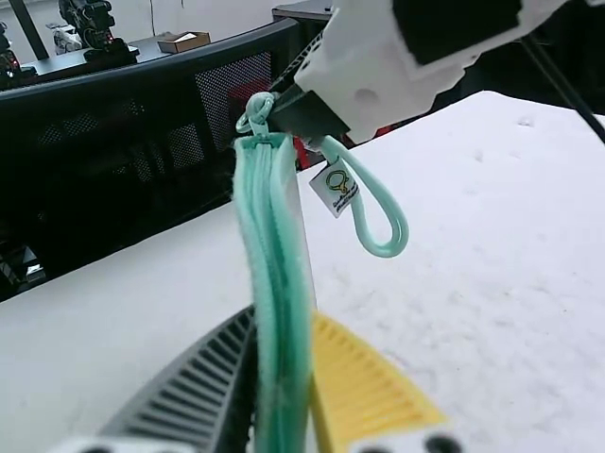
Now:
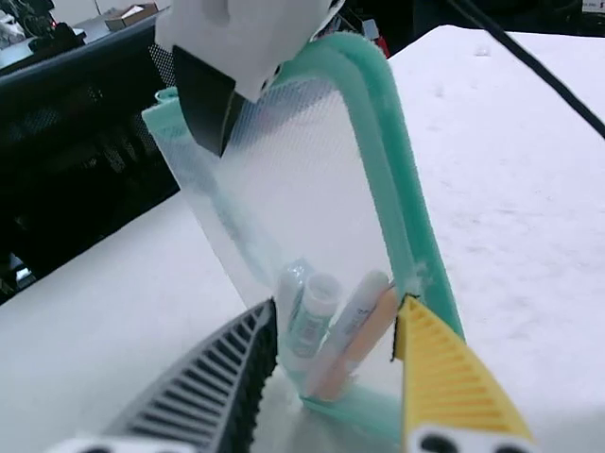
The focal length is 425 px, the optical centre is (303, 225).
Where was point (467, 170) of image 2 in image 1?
[501, 238]
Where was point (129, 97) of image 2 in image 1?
[172, 116]
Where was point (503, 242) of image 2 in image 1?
[534, 320]
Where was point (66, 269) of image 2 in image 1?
[77, 275]
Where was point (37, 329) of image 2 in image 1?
[36, 332]
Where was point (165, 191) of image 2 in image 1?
[189, 211]
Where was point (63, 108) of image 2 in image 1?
[106, 117]
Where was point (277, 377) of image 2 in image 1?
hidden
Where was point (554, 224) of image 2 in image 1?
[590, 309]
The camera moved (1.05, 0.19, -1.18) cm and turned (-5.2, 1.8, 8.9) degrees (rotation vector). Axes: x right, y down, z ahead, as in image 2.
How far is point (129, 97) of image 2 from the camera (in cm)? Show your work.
Same point in image 1: (172, 116)
Lens distortion: small
Without the rotation = (172, 116) rotated by (5.2, -1.8, -8.9) degrees = (135, 96)
Parallax in x = 135 - 129 = 6 px, too small to triangulate
Depth ≈ 58.0 cm
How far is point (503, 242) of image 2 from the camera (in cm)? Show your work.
Same point in image 1: (534, 320)
Lens distortion: small
Without the rotation = (534, 320) rotated by (5.2, -1.8, -8.9) degrees = (523, 245)
Parallax in x = 523 - 503 = 20 px
Pixels from centre = 523 - 303 = 220 px
Depth = (focal length × move right - pixels from centre × move ahead) / parallax = (425 × 1.05 - 220 × (-1.18)) / 20 = (446.25 - (-259.6)) / 20 = 705.85 / 20 = 35.3 cm
